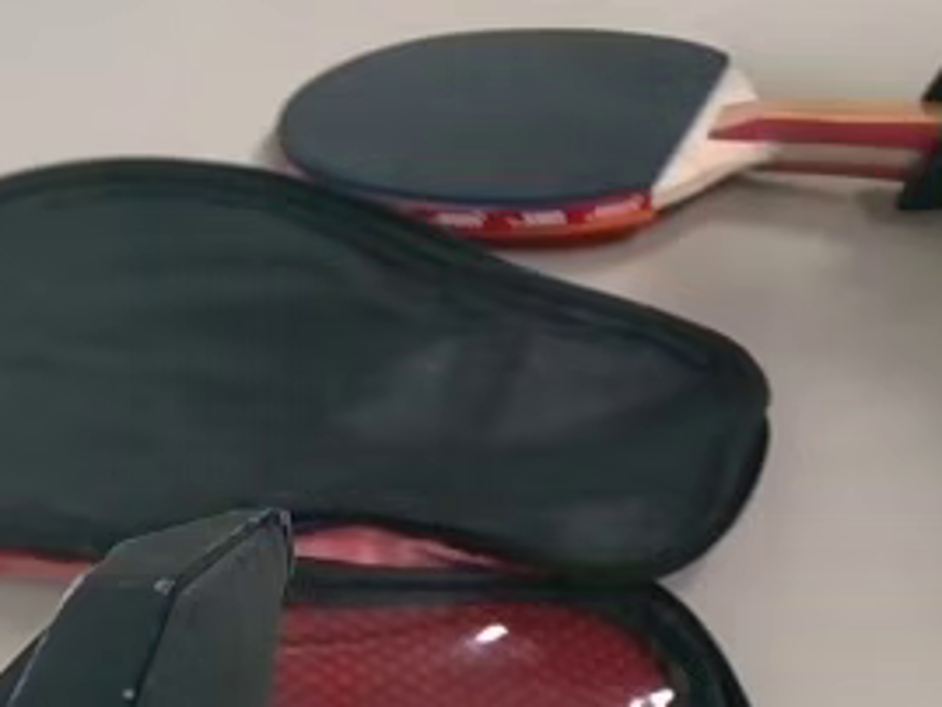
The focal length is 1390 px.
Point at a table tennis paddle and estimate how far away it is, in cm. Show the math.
Location: (488, 134)
Endpoints: (278, 136), (940, 136)
Size in the image = 940 − 278 = 662 px
Actual size ≈ 21.3 cm
Distance from the camera = focal length × actual size ÷ size in the image = 1390 × 21.3 ÷ 662 = 44.7 cm
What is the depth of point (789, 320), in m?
0.382
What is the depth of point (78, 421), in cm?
34.4
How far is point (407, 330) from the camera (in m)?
0.375
